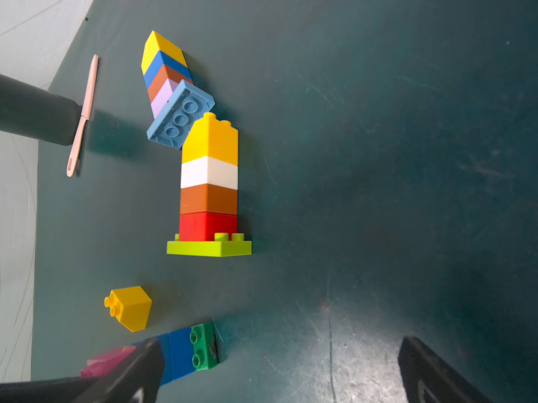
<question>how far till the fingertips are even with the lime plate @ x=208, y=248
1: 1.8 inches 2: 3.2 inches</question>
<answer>2</answer>
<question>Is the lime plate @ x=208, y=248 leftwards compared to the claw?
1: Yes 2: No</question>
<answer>1</answer>
